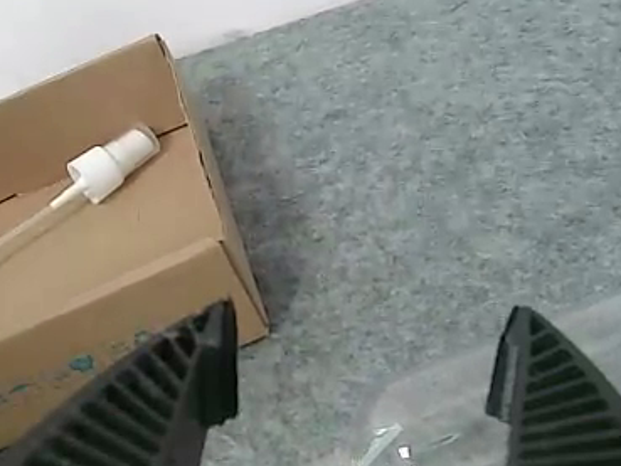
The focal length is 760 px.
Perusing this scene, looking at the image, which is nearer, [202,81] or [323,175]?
[323,175]

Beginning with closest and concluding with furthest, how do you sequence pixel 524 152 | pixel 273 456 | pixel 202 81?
pixel 273 456 < pixel 524 152 < pixel 202 81

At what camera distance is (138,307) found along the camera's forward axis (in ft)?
0.830

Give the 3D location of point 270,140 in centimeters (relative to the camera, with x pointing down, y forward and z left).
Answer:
(-4.4, 35.8, 1.9)

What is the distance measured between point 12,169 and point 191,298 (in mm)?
181

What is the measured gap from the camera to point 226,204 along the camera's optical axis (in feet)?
1.046

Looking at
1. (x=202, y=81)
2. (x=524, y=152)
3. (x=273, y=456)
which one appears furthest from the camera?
(x=202, y=81)

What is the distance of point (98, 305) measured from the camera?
249 millimetres

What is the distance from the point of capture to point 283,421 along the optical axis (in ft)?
0.833

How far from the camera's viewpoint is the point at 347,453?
0.240m

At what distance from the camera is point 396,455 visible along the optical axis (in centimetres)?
23.5

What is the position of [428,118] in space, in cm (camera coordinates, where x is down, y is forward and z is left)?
(-5.1, 33.3, -5.2)

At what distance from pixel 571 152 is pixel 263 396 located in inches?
5.95

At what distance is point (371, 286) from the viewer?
27.8 cm

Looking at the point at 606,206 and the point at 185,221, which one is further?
the point at 185,221

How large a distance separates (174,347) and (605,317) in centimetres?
16.7

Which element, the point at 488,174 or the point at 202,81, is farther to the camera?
the point at 202,81

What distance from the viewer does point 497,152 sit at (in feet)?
1.006

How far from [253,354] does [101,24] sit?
0.305 m

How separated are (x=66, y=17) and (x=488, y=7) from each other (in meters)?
0.269

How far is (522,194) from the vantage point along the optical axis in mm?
287

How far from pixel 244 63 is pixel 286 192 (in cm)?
11.7

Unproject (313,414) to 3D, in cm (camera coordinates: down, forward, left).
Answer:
(5.9, 25.2, -0.1)
